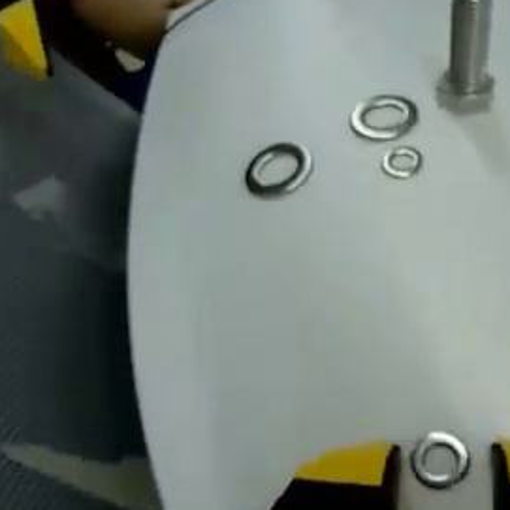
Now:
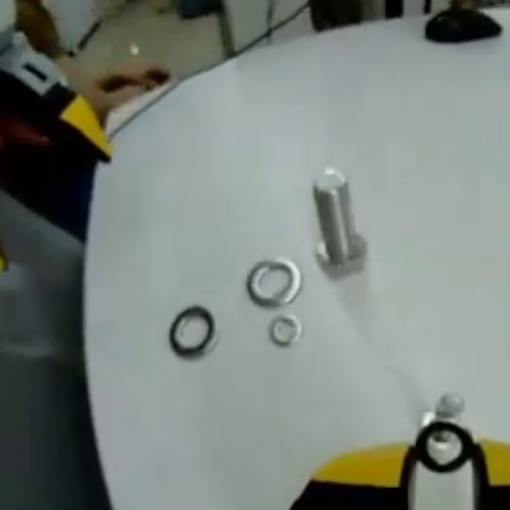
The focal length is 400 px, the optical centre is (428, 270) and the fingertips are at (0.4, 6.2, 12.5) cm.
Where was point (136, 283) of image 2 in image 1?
[205, 130]
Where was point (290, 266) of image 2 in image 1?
[403, 103]
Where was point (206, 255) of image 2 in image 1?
[294, 103]
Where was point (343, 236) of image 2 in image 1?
[475, 58]
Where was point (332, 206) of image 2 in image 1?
[468, 16]
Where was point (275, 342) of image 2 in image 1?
[387, 174]
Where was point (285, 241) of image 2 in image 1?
[396, 82]
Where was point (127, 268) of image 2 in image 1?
[194, 117]
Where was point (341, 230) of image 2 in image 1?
[474, 49]
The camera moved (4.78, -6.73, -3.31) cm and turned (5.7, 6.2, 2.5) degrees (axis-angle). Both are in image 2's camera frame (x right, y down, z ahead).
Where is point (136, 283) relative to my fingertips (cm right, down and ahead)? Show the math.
Same point in image 1: (205, 130)
Lens distortion: too large to triangulate
Estimated depth ≈ 23.2 cm
Right of the camera ≈ -21.0 cm
Down from the camera ≈ 0.9 cm
From the fingertips = (right, down, depth) − fingertips = (-21.0, 0.9, 23.2) − (0.4, 6.2, 12.5) = (-21.4, -5.3, 10.7) cm
If I closed now, would that point be between the fingertips? no
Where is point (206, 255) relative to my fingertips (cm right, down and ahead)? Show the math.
Same point in image 1: (294, 103)
Lens distortion: too large to triangulate
Estimated depth ≈ 25.0 cm
Right of the camera ≈ -15.6 cm
Down from the camera ≈ -1.1 cm
From the fingertips = (right, down, depth) − fingertips = (-15.6, -1.1, 25.0) − (0.4, 6.2, 12.5) = (-16.0, -7.3, 12.5) cm
If I closed now, would that point be between the fingertips? no
